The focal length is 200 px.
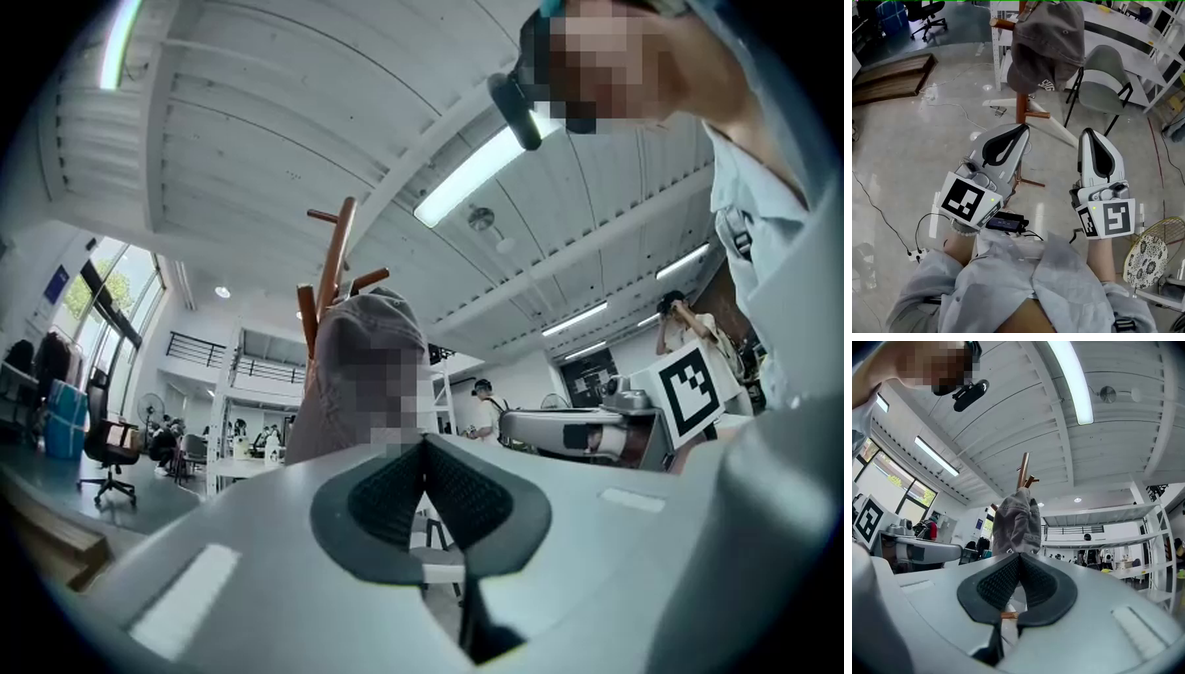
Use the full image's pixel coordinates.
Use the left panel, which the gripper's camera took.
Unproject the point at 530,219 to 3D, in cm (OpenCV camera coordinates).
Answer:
(108.4, -117.4, 168.0)

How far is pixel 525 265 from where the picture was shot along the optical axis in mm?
2267

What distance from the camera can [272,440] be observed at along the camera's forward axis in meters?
0.914

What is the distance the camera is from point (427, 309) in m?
2.927

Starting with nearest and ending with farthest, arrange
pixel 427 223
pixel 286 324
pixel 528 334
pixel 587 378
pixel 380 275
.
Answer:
pixel 380 275, pixel 427 223, pixel 286 324, pixel 528 334, pixel 587 378

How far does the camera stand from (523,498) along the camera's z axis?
4.7 cm

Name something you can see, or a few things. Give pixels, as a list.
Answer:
- cap (365, 374)

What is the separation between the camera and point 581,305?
314.3 centimetres

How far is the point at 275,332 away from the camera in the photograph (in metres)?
1.174

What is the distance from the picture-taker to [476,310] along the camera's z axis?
9.275 feet

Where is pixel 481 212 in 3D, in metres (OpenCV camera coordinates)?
(0.423, -0.878, 1.247)

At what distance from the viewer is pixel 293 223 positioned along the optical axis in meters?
1.480

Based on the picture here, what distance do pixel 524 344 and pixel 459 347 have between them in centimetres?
157.7

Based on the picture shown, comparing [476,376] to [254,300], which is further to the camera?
[476,376]

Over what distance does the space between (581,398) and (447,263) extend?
18.746ft

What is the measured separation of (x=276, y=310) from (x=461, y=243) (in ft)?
8.633

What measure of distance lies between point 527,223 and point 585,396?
18.150 ft

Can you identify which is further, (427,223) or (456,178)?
(427,223)
